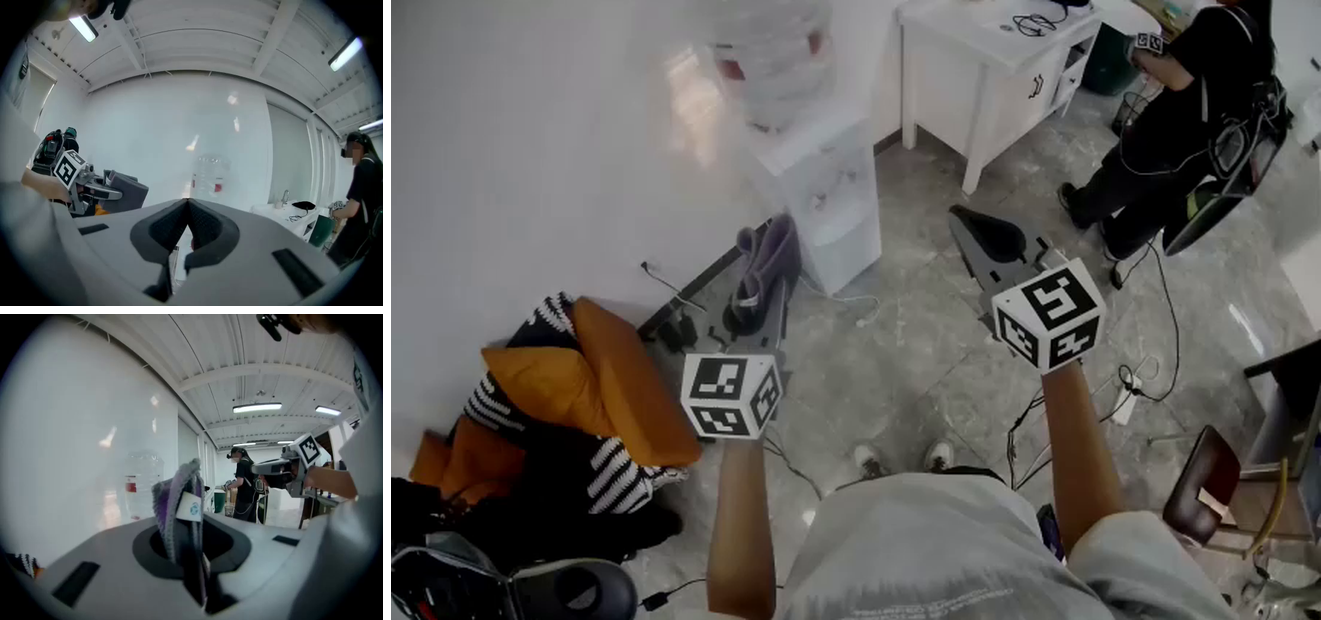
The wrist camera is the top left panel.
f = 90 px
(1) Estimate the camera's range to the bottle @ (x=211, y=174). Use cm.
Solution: 57.1 cm.
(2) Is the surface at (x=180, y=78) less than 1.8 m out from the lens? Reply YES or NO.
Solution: YES.
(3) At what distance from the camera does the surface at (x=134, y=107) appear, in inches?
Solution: 43.9 in.
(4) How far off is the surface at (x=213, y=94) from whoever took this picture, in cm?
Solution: 108.2 cm.
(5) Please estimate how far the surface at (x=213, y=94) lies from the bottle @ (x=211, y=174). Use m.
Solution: 1.092 m.
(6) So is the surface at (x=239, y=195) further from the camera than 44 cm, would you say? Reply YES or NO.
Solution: YES.
